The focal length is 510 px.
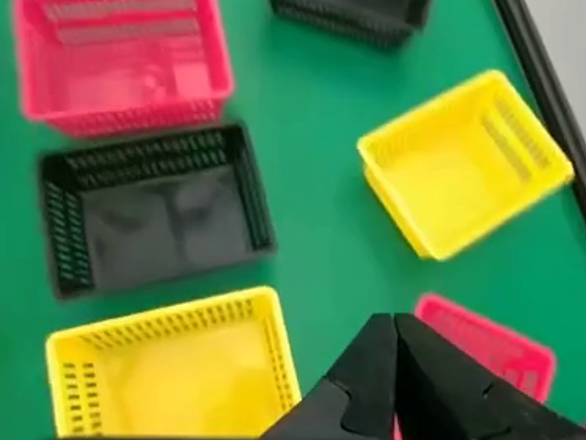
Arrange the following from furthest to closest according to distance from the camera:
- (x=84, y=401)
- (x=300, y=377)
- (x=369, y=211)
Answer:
(x=369, y=211)
(x=300, y=377)
(x=84, y=401)

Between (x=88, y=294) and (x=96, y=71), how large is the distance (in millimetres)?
204

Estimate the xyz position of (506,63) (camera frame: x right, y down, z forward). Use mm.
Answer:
(214, -156, 499)

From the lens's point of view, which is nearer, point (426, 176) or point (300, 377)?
point (300, 377)

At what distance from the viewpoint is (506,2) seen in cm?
50.4

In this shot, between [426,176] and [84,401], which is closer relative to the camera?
[84,401]

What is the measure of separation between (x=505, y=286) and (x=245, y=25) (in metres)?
0.335

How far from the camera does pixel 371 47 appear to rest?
492mm

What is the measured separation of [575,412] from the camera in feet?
1.307

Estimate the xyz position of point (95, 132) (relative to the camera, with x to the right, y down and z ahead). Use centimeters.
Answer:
(-15.4, -6.8, 42.0)

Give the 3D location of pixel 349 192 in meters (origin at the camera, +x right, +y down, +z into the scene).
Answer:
(0.050, -0.024, 0.445)

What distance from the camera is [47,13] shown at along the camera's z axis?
431 mm

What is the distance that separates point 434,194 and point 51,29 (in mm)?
349

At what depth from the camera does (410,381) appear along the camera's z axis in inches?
3.21

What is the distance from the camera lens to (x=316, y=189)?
44.4 cm

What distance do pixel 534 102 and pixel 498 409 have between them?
49.9cm

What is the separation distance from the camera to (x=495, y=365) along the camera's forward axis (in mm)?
385

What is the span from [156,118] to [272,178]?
0.104 m

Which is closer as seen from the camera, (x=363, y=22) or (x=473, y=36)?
(x=363, y=22)

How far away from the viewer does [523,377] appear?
368 millimetres

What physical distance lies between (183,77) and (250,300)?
0.214 metres

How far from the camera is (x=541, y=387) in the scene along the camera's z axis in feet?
1.148

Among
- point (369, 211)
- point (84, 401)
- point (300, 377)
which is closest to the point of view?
point (84, 401)
